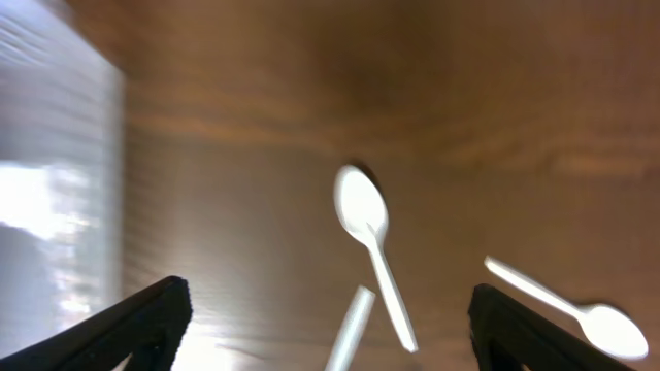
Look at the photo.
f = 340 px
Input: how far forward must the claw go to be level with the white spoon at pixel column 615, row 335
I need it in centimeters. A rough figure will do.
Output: 16 cm.
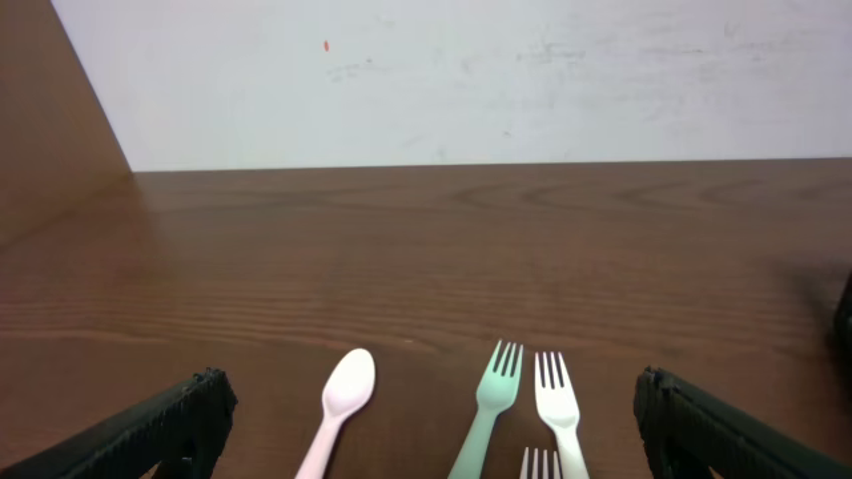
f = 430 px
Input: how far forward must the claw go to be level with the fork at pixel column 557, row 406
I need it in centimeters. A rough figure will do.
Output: 13 cm.
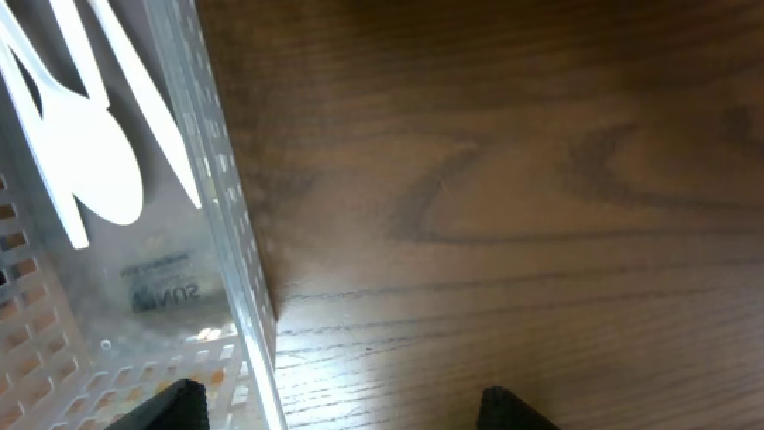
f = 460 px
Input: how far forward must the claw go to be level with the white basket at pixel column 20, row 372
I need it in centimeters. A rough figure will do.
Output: 9 cm.
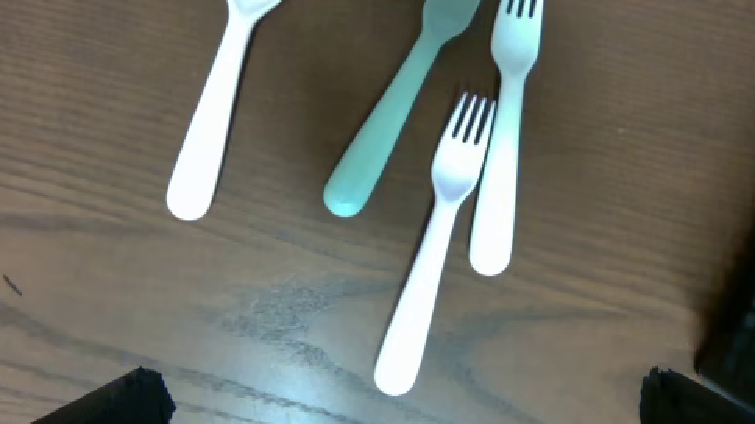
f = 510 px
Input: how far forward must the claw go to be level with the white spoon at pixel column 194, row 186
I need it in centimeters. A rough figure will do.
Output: 17 cm.
